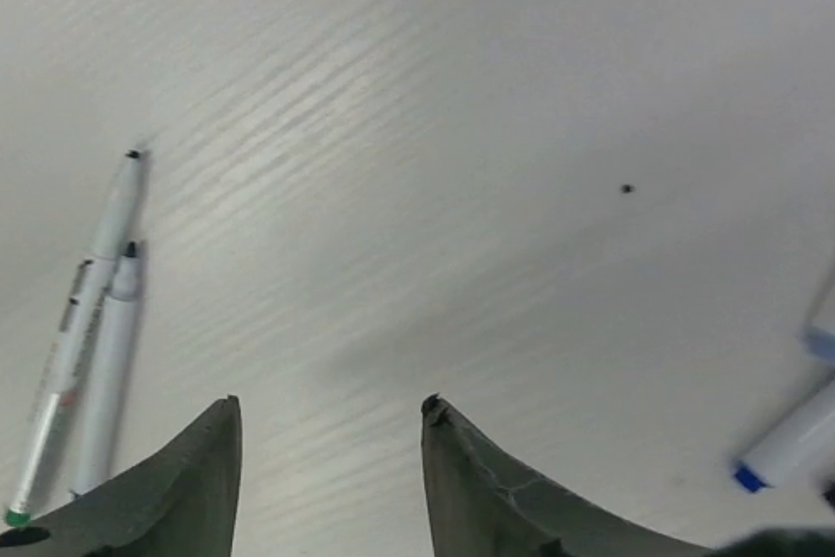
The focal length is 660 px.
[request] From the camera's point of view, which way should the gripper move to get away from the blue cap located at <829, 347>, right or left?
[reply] left
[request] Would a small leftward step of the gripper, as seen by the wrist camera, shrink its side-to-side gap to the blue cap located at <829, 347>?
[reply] no
